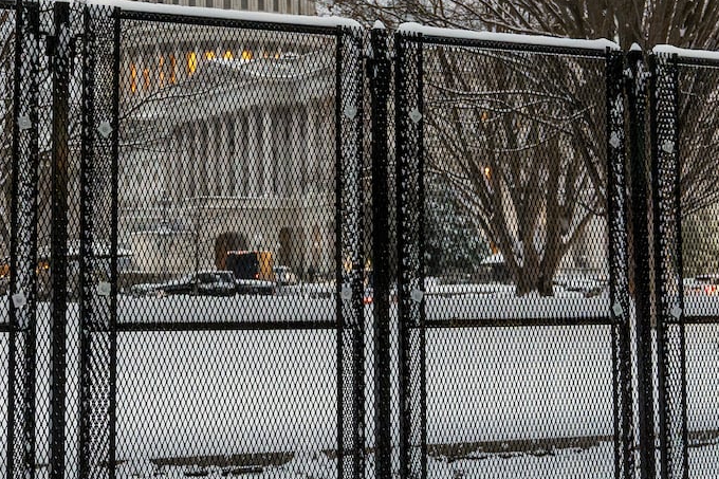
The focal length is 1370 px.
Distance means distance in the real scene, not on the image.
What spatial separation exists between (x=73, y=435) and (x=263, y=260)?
129 cm

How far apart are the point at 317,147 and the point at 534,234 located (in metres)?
1.86

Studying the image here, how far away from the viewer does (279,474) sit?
7.23 m

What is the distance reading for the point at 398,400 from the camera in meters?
7.34

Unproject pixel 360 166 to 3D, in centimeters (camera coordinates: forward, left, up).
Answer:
(728, 0, 39)

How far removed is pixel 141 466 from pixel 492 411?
1982 millimetres

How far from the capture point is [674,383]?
813 centimetres

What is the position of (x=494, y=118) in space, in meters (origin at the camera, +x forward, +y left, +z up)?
(8.91, -0.87, 0.78)

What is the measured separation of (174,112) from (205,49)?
40 cm

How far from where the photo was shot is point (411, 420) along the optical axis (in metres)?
7.32

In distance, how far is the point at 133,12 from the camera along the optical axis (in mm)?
6683

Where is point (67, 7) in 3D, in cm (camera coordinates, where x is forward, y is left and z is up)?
(657, 143, 113)

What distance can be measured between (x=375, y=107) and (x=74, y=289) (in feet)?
6.11

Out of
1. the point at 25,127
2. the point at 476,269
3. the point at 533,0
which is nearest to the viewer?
the point at 25,127

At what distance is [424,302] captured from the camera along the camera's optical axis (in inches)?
291

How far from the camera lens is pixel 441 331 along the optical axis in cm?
754

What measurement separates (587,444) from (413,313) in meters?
1.53

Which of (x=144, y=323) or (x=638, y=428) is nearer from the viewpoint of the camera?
(x=144, y=323)

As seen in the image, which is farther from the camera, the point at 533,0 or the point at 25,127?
the point at 533,0

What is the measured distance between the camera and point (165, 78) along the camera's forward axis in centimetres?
702

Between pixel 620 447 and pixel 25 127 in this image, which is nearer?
pixel 25 127

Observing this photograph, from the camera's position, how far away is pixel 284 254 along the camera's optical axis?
7.14m

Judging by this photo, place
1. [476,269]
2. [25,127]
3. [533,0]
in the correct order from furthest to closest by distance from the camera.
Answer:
[533,0] > [476,269] > [25,127]
